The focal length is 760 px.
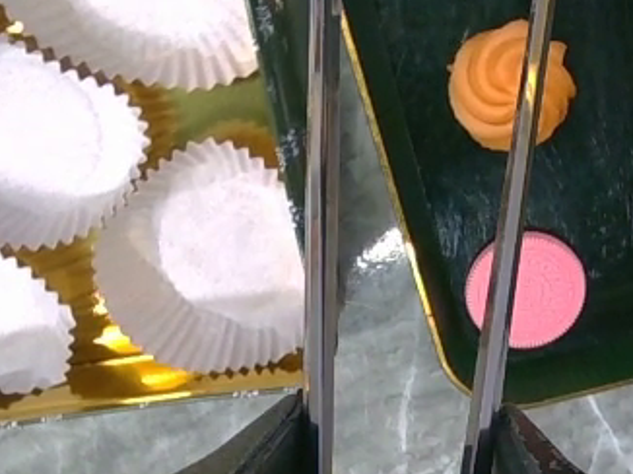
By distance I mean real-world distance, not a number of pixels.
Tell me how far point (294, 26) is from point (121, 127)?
65 millimetres

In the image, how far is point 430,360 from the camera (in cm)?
29.9

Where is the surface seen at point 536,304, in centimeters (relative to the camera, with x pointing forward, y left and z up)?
(27.4, -8.2, -2.5)

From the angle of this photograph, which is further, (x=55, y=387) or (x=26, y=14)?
(x=55, y=387)

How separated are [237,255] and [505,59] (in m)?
0.117

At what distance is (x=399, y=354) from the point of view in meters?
0.299

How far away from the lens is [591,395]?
29.5 cm

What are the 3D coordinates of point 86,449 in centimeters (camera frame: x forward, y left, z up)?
(32.8, 9.6, -9.0)

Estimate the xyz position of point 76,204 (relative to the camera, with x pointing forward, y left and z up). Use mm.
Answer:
(268, 78, 10)

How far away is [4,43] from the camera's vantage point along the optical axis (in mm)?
253

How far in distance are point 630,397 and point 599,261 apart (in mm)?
64

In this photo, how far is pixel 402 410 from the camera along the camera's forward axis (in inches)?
12.06

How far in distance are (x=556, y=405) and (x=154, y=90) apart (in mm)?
192

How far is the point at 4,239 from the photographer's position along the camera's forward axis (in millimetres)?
266

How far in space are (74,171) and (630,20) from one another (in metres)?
0.191

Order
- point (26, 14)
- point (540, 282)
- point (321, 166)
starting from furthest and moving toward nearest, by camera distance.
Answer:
1. point (540, 282)
2. point (26, 14)
3. point (321, 166)

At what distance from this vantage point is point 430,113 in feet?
0.876

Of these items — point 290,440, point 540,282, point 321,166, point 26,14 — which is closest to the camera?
point 290,440

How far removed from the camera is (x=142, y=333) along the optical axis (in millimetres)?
277

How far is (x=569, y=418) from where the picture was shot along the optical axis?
0.299 metres

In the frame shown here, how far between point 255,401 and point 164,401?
61mm

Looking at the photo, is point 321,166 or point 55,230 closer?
point 321,166
